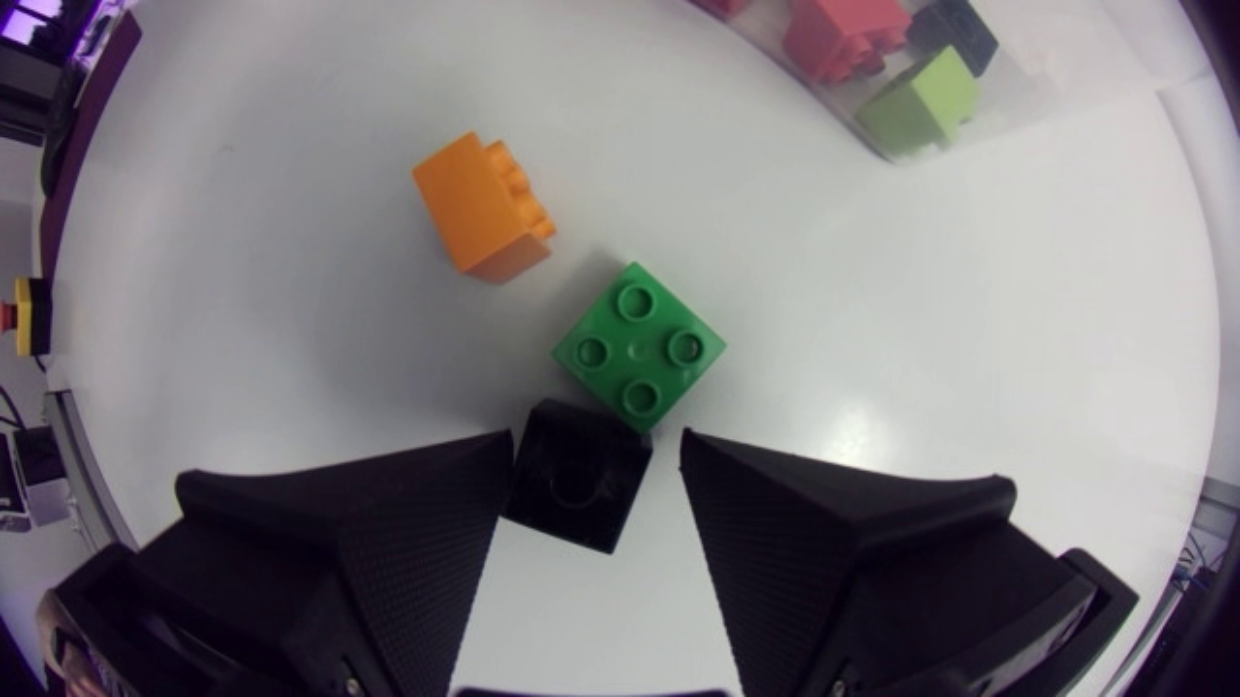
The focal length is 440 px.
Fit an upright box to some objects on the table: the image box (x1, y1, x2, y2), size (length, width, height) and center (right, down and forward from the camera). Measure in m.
1. orange toy brick: [413, 132, 556, 283]; [0.034, 0.024, 0.031]; [-0.032, -0.035, 0.110] m

